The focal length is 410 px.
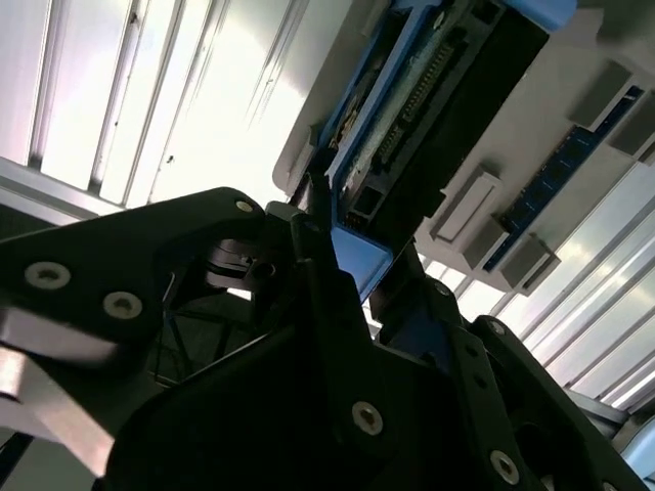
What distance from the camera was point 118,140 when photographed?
265 millimetres

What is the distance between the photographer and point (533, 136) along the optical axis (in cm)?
25.7

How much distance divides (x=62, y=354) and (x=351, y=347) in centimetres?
4.7

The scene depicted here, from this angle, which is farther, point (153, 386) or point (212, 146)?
point (212, 146)

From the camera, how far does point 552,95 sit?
24.4cm

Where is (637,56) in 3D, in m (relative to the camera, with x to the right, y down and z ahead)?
(0.086, -0.051, 0.110)

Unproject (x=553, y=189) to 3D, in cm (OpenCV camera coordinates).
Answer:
(14.2, -3.4, 25.1)

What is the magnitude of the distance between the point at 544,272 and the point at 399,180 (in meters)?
0.221

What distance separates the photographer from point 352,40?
0.234 metres

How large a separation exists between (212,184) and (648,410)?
45.4 cm

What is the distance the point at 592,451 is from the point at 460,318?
0.041 m

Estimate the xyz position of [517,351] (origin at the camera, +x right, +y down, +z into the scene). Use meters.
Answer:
(0.052, 0.029, 0.109)

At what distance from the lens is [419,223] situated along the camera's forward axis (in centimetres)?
11.6

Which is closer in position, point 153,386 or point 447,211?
point 153,386

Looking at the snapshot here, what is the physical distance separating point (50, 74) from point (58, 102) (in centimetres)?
1.7

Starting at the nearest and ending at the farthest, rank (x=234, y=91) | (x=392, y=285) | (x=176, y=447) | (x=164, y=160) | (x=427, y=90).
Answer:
(x=176, y=447) → (x=427, y=90) → (x=392, y=285) → (x=234, y=91) → (x=164, y=160)

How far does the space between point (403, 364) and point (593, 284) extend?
0.311 m

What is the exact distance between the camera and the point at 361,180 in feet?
0.374

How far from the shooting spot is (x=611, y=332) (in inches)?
13.80

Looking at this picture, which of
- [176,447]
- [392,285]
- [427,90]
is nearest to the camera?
[176,447]

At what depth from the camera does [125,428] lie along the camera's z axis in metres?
0.057

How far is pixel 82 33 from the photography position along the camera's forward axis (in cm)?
23.3

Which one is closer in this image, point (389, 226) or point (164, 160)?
point (389, 226)
